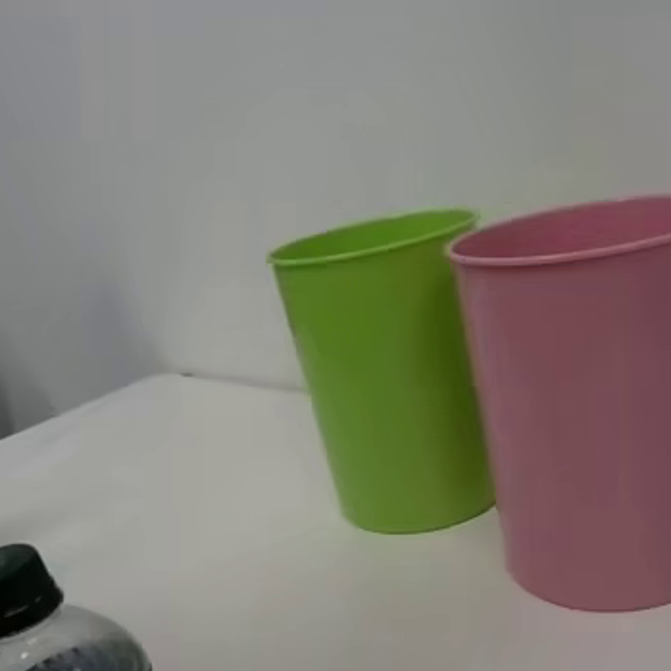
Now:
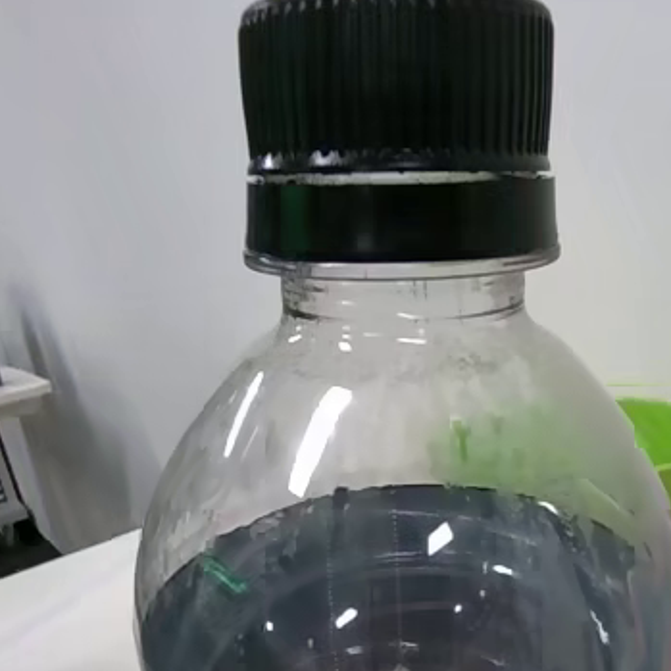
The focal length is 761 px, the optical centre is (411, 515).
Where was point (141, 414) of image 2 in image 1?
[15, 338]
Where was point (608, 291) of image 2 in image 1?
[408, 136]
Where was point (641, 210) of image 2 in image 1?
[423, 63]
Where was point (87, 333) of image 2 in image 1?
out of view
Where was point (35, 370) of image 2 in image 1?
out of view
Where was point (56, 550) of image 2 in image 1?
out of view
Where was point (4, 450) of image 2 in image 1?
out of view
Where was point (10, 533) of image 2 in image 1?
out of view
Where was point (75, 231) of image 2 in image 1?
out of view
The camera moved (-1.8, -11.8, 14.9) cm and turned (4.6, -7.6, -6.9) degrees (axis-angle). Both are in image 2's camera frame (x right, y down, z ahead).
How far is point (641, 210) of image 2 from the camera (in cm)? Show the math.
In image 1: (423, 63)
Lens distortion: too large to triangulate
Estimated depth ≈ 52.1 cm
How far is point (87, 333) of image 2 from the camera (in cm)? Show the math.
In image 1: out of view, so can't triangulate
Estimated depth ≈ 167.6 cm
